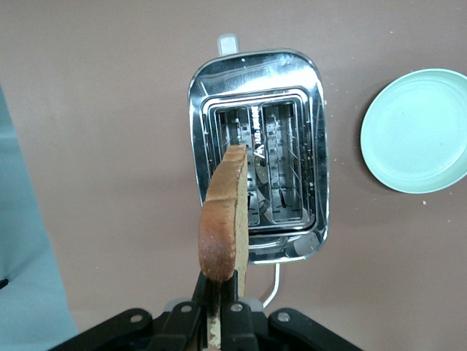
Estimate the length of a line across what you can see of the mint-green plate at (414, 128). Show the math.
True size ≈ 19.4 cm
Opposite edges: (413, 72), (413, 192)
Apparent size = 192 − 72 = 120 px
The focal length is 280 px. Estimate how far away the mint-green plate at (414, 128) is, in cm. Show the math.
Depth = focal length × true size / apparent size = 280 × 19.4 / 120 = 45.3 cm
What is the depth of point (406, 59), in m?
0.448
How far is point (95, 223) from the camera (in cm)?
55.1
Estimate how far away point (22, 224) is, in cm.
140.1
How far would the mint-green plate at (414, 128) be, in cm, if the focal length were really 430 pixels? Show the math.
Depth = focal length × true size / apparent size = 430 × 19.4 / 120 = 69.5 cm
